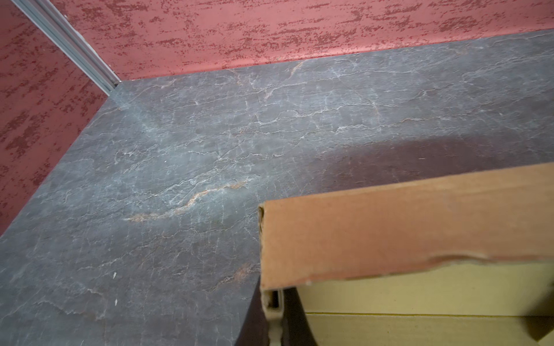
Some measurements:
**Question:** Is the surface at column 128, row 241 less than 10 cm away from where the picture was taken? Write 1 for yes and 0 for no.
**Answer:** 0

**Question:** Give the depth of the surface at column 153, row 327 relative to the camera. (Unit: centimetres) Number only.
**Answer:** 19.4

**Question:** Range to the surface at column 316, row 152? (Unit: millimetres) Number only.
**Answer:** 259

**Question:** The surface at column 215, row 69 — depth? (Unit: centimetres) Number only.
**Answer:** 42.2

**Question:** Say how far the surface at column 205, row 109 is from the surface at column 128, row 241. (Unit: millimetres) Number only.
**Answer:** 221

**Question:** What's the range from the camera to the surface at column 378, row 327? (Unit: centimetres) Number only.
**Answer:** 16.0

